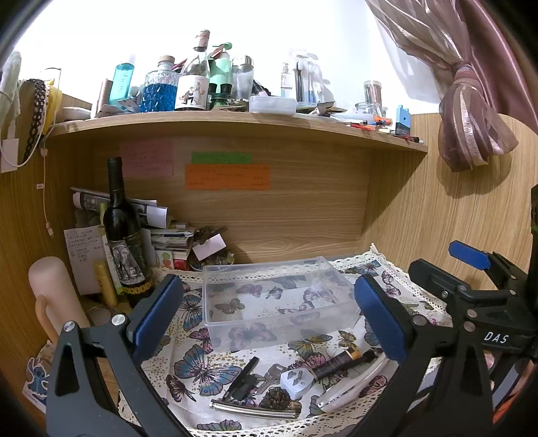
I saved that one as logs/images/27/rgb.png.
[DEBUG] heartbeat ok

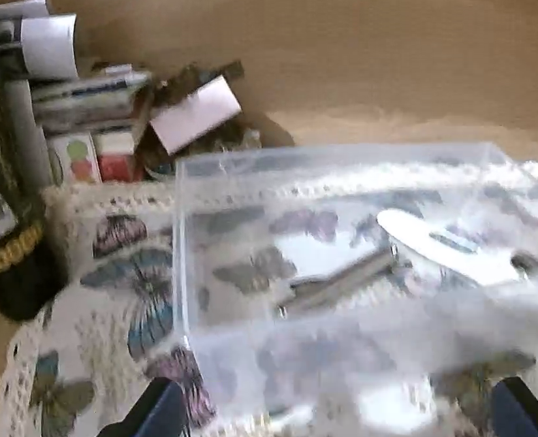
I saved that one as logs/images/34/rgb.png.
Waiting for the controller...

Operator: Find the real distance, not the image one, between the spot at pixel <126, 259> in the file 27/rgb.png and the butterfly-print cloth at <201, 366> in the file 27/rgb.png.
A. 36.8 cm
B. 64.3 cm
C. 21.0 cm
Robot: C.
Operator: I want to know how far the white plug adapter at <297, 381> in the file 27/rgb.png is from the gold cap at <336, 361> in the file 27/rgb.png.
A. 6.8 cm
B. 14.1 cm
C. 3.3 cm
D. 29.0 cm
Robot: A.
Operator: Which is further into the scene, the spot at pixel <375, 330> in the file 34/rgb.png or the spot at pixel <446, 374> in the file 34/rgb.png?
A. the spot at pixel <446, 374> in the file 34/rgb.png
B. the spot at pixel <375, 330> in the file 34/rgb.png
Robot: A.
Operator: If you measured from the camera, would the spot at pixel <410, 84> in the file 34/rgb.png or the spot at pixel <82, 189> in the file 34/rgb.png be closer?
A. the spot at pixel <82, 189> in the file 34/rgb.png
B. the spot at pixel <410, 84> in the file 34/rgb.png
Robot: A.
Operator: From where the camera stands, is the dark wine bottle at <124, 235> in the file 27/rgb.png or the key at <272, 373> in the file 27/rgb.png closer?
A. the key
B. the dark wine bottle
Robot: A.
